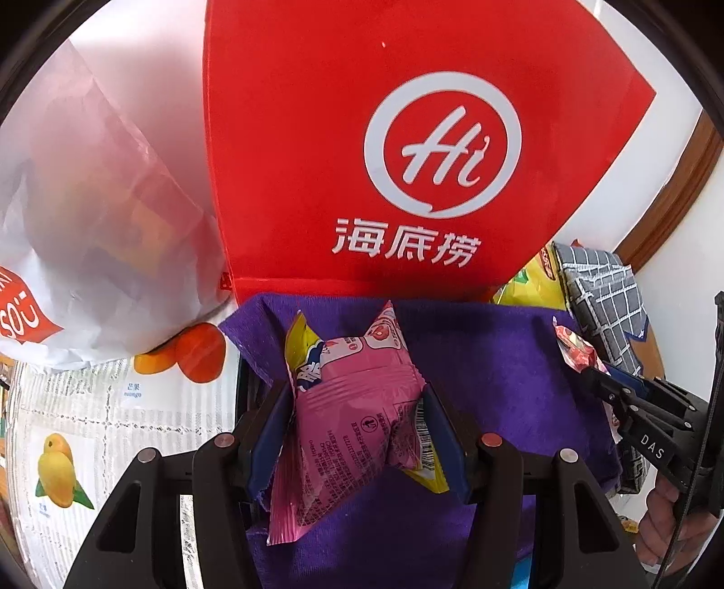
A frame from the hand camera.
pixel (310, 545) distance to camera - 12.6 cm
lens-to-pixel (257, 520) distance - 10.8 cm
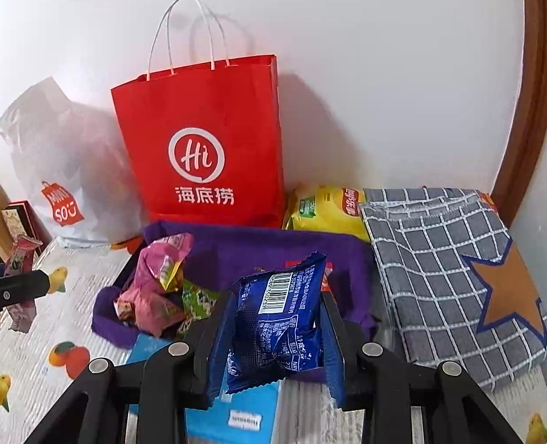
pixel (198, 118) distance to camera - 31.7 cm
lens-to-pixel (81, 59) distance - 34.6 cm
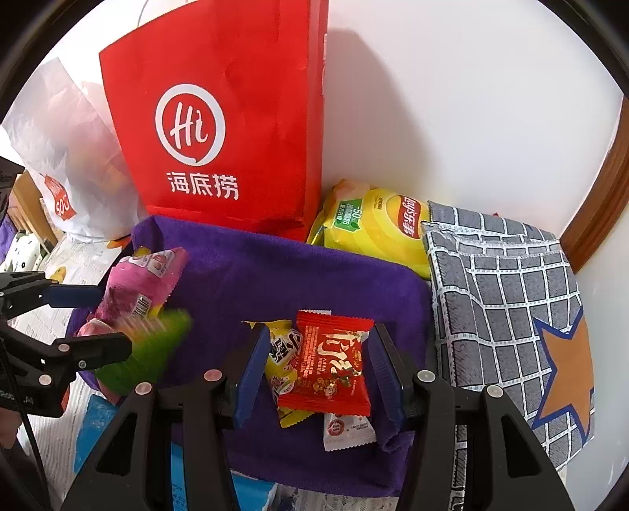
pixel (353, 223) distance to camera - 25.4 cm
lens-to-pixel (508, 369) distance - 16.9 cm
